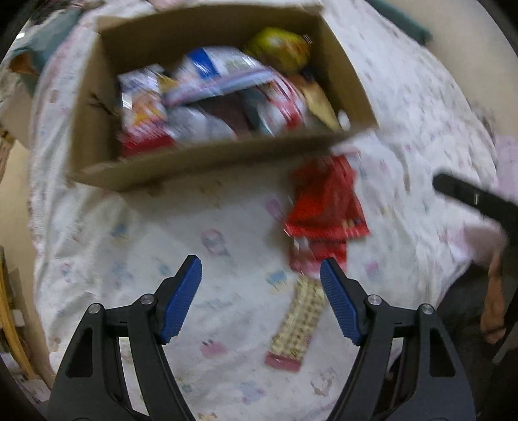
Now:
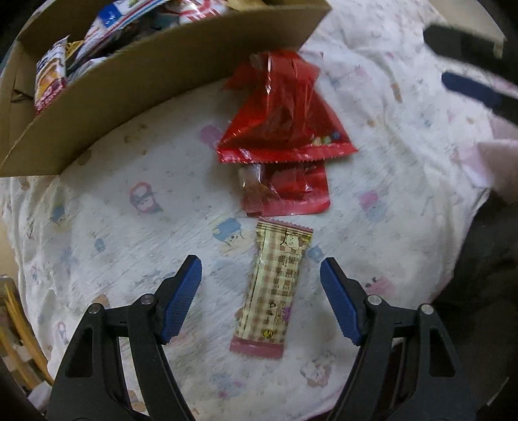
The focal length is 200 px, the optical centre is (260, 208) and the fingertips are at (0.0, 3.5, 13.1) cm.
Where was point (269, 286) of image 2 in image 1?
[301, 318]
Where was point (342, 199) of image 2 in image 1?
[354, 266]
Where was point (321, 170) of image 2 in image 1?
[344, 245]
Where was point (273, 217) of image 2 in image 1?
[309, 274]
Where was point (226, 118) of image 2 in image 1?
[285, 195]
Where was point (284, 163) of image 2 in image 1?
[323, 238]
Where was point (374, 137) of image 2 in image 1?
[383, 222]
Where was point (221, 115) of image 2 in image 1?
[282, 190]
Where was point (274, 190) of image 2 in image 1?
[313, 255]
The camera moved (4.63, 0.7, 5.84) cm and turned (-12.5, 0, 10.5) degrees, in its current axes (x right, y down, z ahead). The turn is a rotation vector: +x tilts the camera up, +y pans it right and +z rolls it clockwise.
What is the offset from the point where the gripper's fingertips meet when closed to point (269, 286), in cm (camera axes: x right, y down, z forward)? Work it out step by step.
In image 1: (301, 318)
Lens distortion: too large to triangulate
Depth ≈ 12.1 cm
Right of the camera ≈ 0.6 cm
Down from the camera ≈ 5.0 cm
Offset = (right, down, depth) - fingertips = (0.6, 5.0, 12.1) - (0.0, 3.5, 13.1) = (0.6, 1.5, -1.0) cm
Between the fingers? maybe
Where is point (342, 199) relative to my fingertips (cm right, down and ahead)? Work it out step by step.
In image 1: (354, 266)
Lens distortion: too large to triangulate
Depth ≈ 14.1 cm
Right of the camera ≈ 6.2 cm
Down from the camera ≈ -0.6 cm
Offset = (right, down, depth) - fingertips = (6.2, -0.6, 14.1) - (0.0, 3.5, 13.1) = (6.2, -4.1, 1.0) cm
Between the fingers? no
